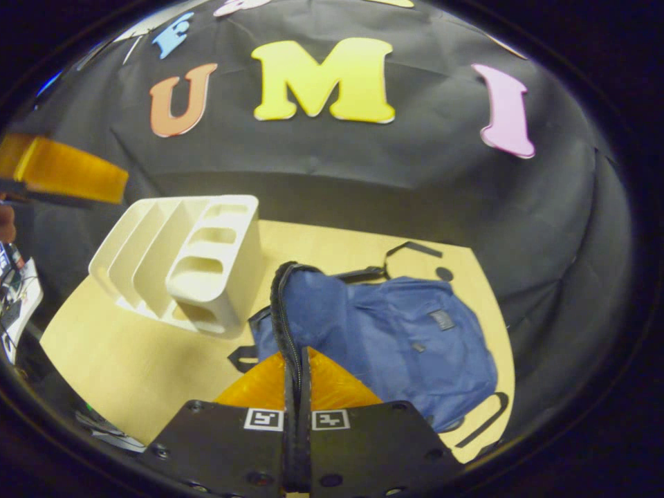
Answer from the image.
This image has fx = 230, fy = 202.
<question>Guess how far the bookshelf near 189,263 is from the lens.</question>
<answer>The bookshelf near 189,263 sits about 33.2 cm away.</answer>
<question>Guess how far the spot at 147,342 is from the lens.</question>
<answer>The spot at 147,342 sits about 32.3 cm away.</answer>
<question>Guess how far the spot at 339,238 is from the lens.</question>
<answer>The spot at 339,238 sits about 68.9 cm away.</answer>
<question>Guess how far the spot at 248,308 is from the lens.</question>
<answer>The spot at 248,308 sits about 42.6 cm away.</answer>
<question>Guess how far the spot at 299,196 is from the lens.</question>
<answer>The spot at 299,196 sits about 66.4 cm away.</answer>
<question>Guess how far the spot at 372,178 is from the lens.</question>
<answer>The spot at 372,178 sits about 57.7 cm away.</answer>
